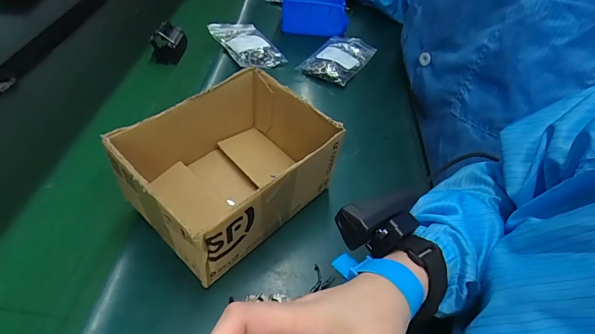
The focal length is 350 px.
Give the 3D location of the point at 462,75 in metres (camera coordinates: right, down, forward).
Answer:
(0.230, -0.129, 0.486)

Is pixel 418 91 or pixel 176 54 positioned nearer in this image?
pixel 418 91

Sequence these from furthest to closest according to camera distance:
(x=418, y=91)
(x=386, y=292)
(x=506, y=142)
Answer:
1. (x=418, y=91)
2. (x=506, y=142)
3. (x=386, y=292)

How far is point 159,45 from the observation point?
0.612m

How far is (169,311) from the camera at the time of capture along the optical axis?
326 mm

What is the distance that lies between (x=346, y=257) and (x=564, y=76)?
1.197ft

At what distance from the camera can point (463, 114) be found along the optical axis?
1.649 feet

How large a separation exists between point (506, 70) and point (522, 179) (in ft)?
0.669

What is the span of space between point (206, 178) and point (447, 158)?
0.361 m

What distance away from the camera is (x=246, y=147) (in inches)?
18.34

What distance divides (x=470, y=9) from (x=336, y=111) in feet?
0.748

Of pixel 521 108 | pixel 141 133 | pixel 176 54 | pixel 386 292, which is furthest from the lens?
pixel 176 54

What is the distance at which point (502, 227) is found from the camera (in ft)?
0.984

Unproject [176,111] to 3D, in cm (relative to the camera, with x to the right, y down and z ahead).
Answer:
(-13.1, -6.0, 37.7)

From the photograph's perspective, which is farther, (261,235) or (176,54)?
(176,54)

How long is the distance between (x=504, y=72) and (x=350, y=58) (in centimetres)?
27.9

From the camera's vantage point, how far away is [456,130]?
20.40 inches

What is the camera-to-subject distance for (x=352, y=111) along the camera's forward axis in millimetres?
560

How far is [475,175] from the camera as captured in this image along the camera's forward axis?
14.10 inches

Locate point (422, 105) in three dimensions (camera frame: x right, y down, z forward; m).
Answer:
(0.199, -0.097, 0.553)

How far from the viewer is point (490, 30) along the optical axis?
449mm

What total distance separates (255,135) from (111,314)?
0.901 ft

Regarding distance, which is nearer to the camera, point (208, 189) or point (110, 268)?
point (110, 268)
